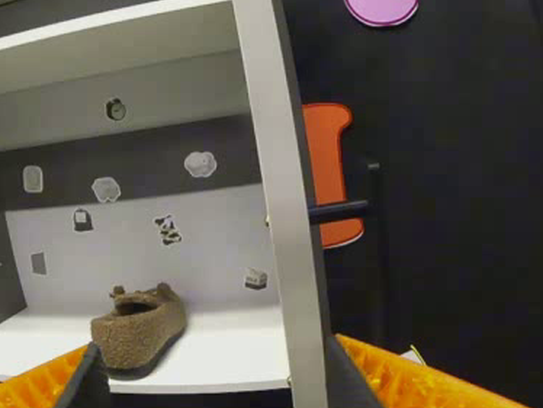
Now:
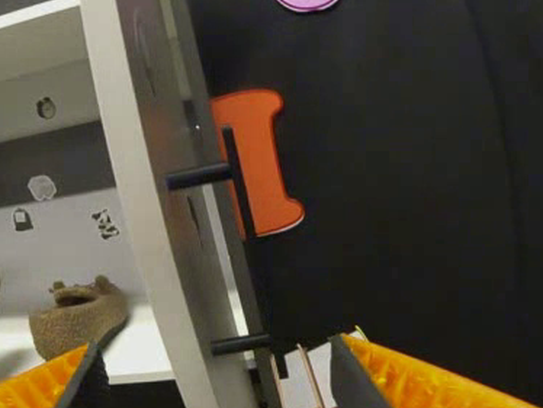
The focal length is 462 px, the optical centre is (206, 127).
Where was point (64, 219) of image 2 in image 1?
[126, 223]
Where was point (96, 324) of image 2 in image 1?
[158, 333]
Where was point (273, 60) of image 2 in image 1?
[344, 74]
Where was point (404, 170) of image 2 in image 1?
[465, 192]
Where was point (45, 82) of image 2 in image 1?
[116, 82]
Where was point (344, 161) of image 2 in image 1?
[408, 180]
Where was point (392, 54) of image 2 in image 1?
[462, 74]
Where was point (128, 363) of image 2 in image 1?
[190, 374]
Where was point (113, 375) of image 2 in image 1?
[173, 384]
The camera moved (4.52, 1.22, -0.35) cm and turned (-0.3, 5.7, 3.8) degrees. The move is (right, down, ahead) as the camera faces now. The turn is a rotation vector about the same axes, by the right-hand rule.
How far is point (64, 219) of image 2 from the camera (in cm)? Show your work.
In image 1: (126, 223)
Lens distortion: too large to triangulate
Estimated depth ≈ 73.1 cm
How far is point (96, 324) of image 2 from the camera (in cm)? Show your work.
In image 1: (158, 333)
Lens distortion: too large to triangulate
Estimated depth ≈ 50.2 cm
